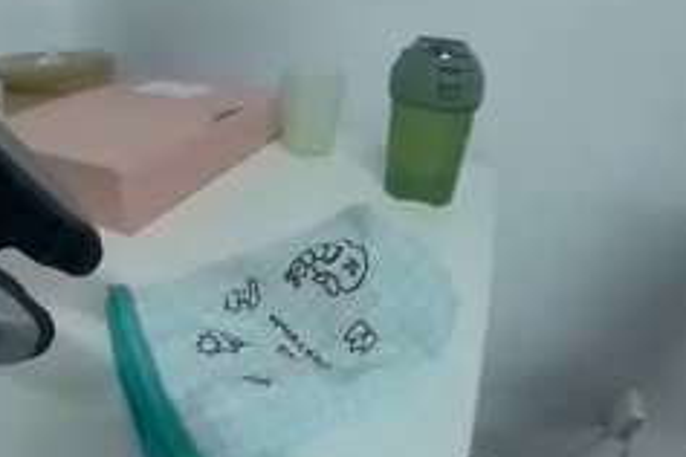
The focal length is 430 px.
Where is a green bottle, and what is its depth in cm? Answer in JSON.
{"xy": [435, 76], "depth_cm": 34.8}
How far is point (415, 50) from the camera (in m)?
0.36
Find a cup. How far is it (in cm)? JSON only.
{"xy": [311, 96], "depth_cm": 47.0}
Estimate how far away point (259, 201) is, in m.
0.41
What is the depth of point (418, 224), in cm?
39.3
